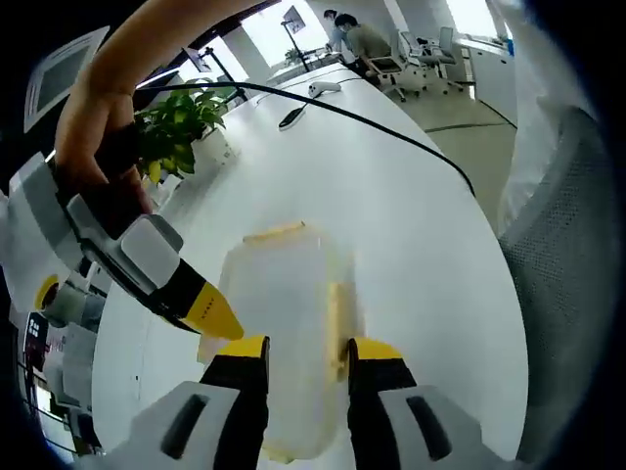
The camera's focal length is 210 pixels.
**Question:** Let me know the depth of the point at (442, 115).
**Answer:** 59.9 in

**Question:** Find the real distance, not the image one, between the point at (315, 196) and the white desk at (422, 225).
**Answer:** 6.3 in

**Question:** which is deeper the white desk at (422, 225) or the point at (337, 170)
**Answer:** the point at (337, 170)

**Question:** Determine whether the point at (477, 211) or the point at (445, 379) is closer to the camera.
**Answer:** the point at (445, 379)

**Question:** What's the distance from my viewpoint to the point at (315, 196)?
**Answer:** 11.9 in

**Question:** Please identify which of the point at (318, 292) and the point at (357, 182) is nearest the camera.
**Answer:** the point at (318, 292)

